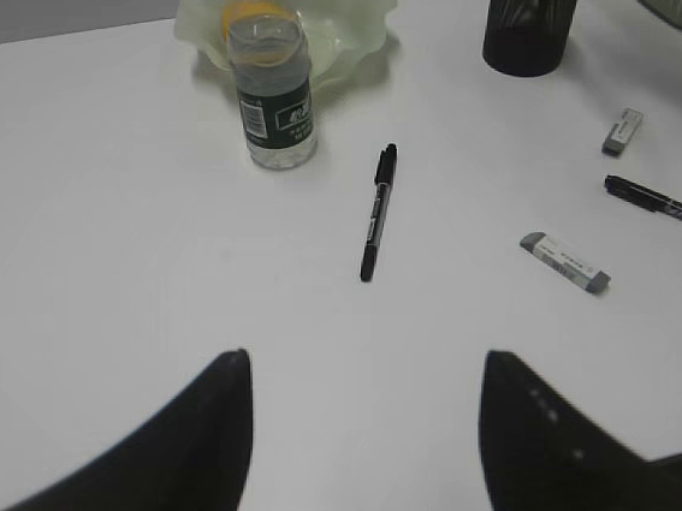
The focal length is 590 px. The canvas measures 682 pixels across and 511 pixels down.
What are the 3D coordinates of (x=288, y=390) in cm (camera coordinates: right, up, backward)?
(-3.3, -8.4, -37.6)

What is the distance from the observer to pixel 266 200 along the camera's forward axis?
47.9 centimetres

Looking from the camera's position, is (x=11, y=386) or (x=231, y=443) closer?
(x=231, y=443)

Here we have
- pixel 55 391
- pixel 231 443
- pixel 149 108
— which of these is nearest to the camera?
pixel 231 443

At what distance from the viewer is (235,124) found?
541 mm

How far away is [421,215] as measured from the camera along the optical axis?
1.510 ft

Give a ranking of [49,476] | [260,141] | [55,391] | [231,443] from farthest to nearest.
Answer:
1. [260,141]
2. [55,391]
3. [49,476]
4. [231,443]

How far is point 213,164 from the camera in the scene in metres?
0.510

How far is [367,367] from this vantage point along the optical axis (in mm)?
382

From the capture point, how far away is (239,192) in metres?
0.486

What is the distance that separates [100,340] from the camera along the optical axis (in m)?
0.406

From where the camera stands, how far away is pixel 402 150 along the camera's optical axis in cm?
50.7

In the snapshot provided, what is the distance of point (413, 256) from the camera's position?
435mm

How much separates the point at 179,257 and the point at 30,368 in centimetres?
12.0

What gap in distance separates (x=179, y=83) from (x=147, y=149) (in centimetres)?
9.7

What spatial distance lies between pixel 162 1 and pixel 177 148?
0.224 m

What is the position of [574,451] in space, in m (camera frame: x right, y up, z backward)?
(0.032, -0.027, -0.081)

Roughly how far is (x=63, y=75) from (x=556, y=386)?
0.544 meters

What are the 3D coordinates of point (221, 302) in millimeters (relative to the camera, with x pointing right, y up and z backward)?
(-84, -33, -420)

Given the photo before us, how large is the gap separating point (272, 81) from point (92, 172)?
188 mm

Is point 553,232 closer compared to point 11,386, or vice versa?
point 11,386

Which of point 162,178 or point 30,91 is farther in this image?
point 30,91

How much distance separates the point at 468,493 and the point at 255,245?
0.226 meters
